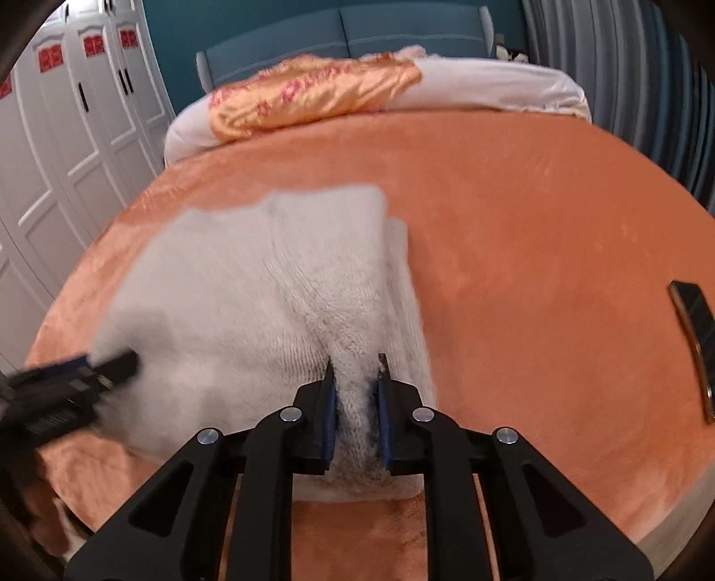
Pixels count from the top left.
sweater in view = 1
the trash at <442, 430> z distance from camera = not in view
